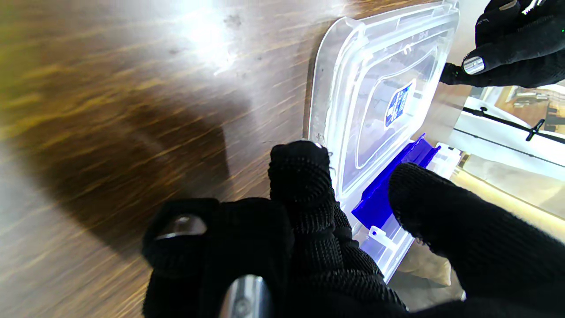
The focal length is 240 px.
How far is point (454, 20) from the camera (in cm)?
22.7
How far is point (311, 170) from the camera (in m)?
0.07
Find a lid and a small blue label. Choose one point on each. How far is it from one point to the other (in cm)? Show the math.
Lid: pixel (363, 55), depth: about 13.0 cm
Small blue label: pixel (403, 93), depth: about 22.4 cm
Offset in the image plane: about 6.6 cm
Depth offset = 22.4 - 13.0 = 9.4 cm
Total distance = sqrt(offset in the image plane^2 + depth offset^2) = sqrt(6.6^2 + 9.4^2) = 11.5 cm
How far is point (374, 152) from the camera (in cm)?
22.8
